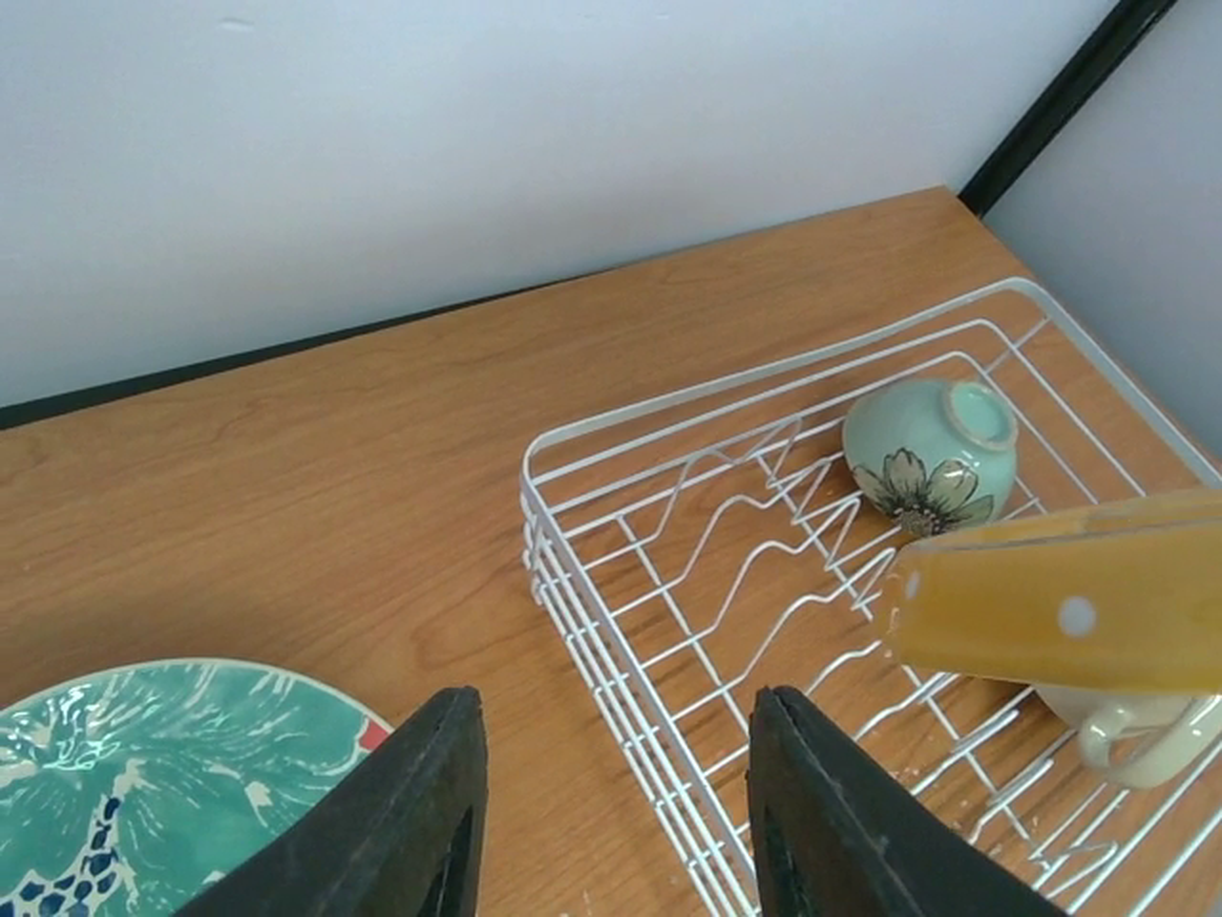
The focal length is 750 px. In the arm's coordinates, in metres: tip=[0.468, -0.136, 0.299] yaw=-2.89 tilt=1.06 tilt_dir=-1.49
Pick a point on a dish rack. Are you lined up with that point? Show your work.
Dish rack: at (707, 554)
Spot straight below the gripper: (428, 899)
Error right in the picture ≈ 0.141 m
Error up in the picture ≈ 0.184 m
Picture right, in the arm's axes = (cos(yaw), sin(yaw)) = (cos(-2.89), sin(-2.89)) = (-0.969, -0.249)
Picture up, in the arm's axes = (-sin(yaw), cos(yaw)) = (0.249, -0.969)
Move = error right * picture right + error up * picture up = 0.141 * (-0.969, -0.249) + 0.184 * (0.249, -0.969) = (-0.091, -0.213) m
New position = tip + move = (0.468, -0.136) + (-0.091, -0.213) = (0.377, -0.349) m
Length of the move = sqrt((-0.091)^2 + (-0.213)^2) = 0.232 m
Lined up (within 0.02 m)? 0.232 >= 0.02, so no
